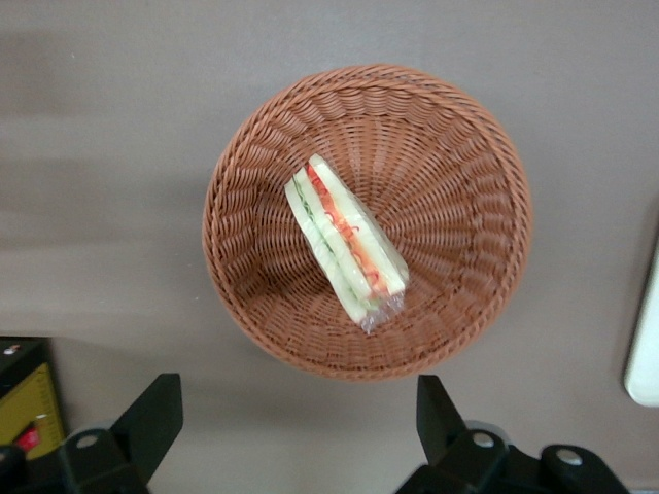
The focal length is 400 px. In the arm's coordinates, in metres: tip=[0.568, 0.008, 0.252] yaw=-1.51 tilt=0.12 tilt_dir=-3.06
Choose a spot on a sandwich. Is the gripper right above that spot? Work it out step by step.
Sandwich: at (344, 243)
Where the gripper would land: (315, 258)
Error right in the image ≈ 0.023 m
Error up in the image ≈ 0.015 m
Image right, in the arm's axes = (cos(yaw), sin(yaw)) = (cos(-1.51), sin(-1.51)) = (0.061, -0.998)
Image up, in the arm's axes = (-sin(yaw), cos(yaw)) = (0.998, 0.061)
Move = error right · image right + error up · image up = 0.023 · (0.061, -0.998) + 0.015 · (0.998, 0.061) = (0.016, -0.022) m
New position = tip + move = (0.568, 0.008) + (0.016, -0.022) = (0.584, -0.014) m
Length of the move = √(0.016² + (-0.022)²) = 0.027 m
Lined up (within 0.02 m)? 0.027 ≥ 0.02, so no
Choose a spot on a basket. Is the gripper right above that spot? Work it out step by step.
Basket: at (452, 206)
Where the gripper would land: (315, 258)
Error right in the image ≈ 0.132 m
Error up in the image ≈ 0.027 m
Image right, in the arm's axes = (cos(yaw), sin(yaw)) = (cos(-1.51), sin(-1.51)) = (0.061, -0.998)
Image up, in the arm's axes = (-sin(yaw), cos(yaw)) = (0.998, 0.061)
Move = error right · image right + error up · image up = 0.132 · (0.061, -0.998) + 0.027 · (0.998, 0.061) = (0.035, -0.130) m
New position = tip + move = (0.568, 0.008) + (0.035, -0.130) = (0.603, -0.122) m
Length of the move = √(0.035² + (-0.130)²) = 0.135 m
Lined up (within 0.02 m)? 0.135 ≥ 0.02, so no
